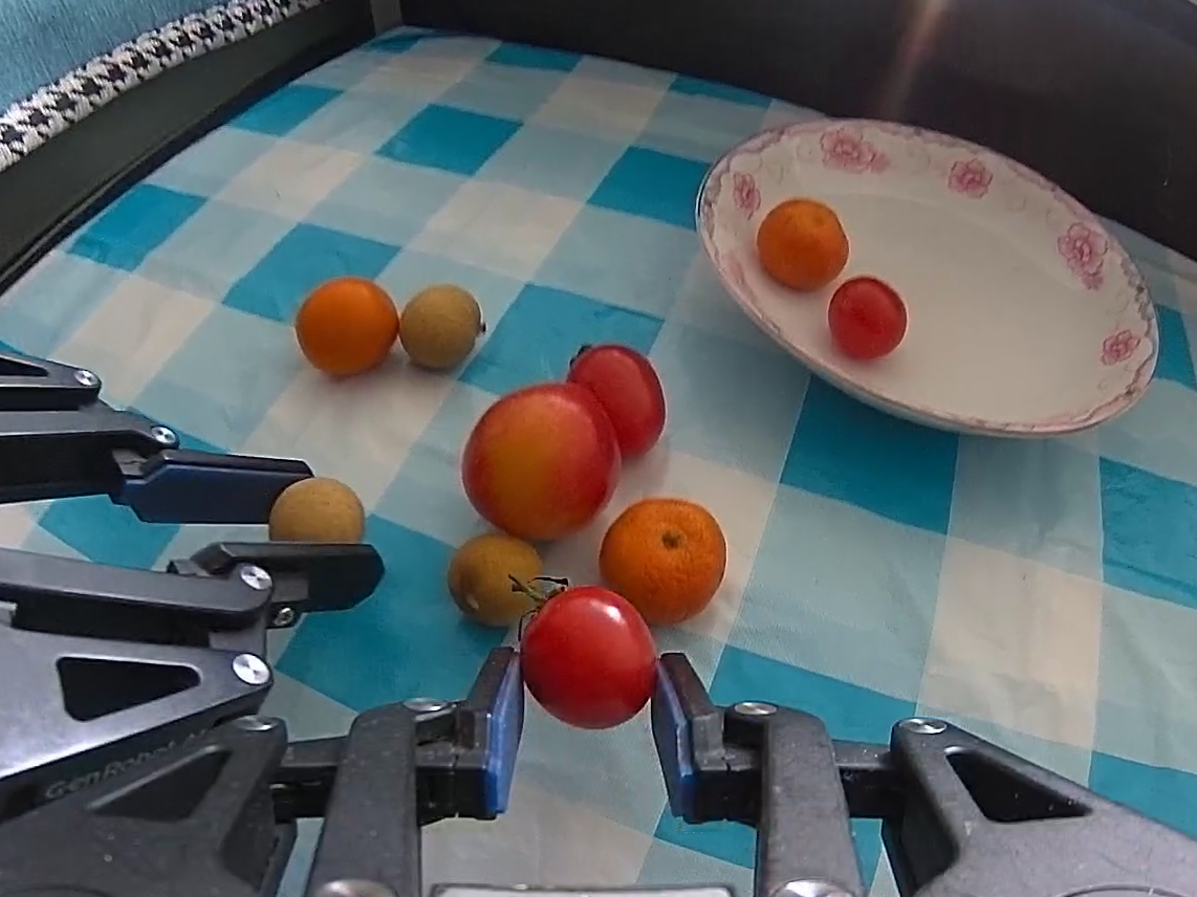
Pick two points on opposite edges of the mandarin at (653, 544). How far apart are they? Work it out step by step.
Real span ≈ 3.2 cm
Edges: (620, 515), (713, 597)
Span in pixels = √((713 - 620)² + (597 - 515)²) = 124 px
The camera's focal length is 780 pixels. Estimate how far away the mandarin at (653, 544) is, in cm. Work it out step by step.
Distance from the camera = focal length × real span / span in pixels = 780 × 3.2 / 124 = 20.1 cm
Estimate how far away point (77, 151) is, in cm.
31.1
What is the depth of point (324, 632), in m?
0.20
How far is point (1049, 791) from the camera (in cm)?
6.8
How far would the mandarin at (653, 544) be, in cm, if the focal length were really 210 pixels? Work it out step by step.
Distance from the camera = focal length × real span / span in pixels = 210 × 3.2 / 124 = 5.4 cm
